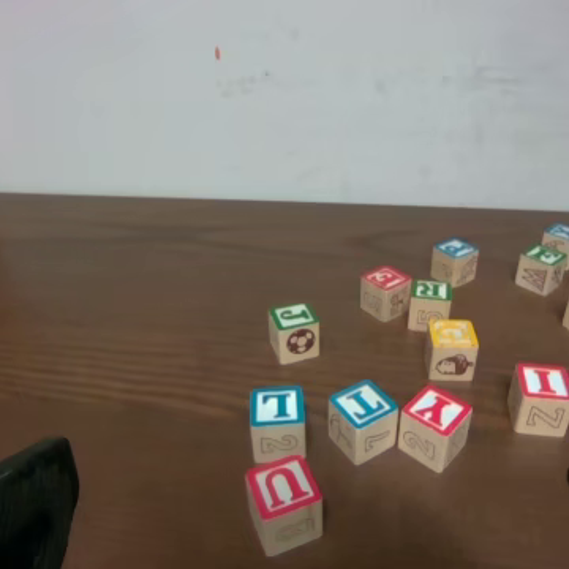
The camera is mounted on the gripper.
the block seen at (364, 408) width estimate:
43 mm
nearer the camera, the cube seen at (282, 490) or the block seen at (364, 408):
the cube
